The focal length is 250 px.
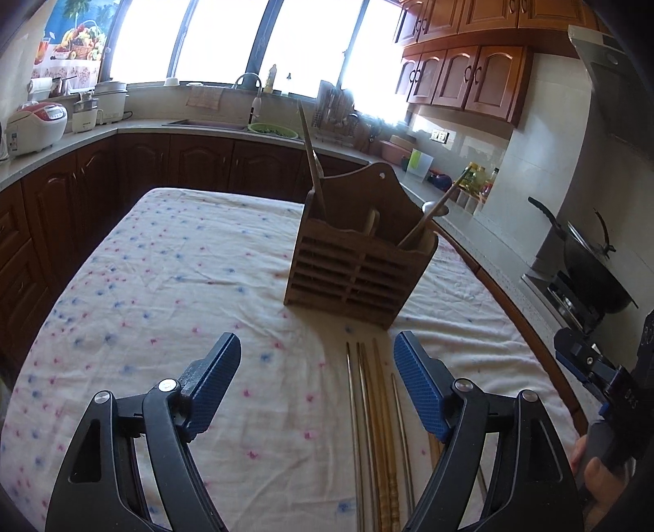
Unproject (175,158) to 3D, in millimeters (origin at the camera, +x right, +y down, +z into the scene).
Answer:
(-717, -565, 1072)

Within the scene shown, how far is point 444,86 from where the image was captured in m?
0.977

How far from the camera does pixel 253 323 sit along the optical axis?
0.264m

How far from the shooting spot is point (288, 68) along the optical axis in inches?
56.01

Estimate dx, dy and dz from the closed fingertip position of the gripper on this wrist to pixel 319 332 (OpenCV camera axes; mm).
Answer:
(5, 38, 150)

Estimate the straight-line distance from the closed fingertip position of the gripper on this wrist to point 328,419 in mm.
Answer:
118

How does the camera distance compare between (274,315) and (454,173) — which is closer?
(274,315)

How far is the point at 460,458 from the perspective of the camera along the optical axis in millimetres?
42

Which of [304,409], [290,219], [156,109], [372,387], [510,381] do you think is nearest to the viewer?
[304,409]

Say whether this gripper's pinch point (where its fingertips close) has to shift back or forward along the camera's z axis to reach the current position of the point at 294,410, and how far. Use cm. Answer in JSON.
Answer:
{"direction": "forward", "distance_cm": 6.5}

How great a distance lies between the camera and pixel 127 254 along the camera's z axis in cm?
28.6

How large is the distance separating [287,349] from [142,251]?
0.249 m

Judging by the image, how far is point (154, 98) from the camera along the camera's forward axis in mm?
1219

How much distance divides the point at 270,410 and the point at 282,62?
6.693ft

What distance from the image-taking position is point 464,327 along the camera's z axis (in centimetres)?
35.5

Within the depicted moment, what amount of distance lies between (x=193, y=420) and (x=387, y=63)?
7.439ft

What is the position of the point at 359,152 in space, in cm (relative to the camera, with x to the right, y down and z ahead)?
(28.6, -73.4, 146.8)

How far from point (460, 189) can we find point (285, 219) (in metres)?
0.952

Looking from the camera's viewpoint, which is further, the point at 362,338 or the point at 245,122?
the point at 245,122

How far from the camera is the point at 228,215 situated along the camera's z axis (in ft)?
1.479

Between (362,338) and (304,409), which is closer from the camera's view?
(304,409)

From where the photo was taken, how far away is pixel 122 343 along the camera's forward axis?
0.186 meters

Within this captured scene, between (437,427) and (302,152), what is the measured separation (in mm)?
1298

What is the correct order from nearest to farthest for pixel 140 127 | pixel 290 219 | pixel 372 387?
1. pixel 372 387
2. pixel 290 219
3. pixel 140 127

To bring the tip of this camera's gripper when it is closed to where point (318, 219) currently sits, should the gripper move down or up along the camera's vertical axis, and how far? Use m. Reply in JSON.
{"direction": "up", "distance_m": 0.086}

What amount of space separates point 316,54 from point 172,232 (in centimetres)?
187.3

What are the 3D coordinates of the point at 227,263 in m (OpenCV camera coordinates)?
(-0.121, -0.007, 0.335)
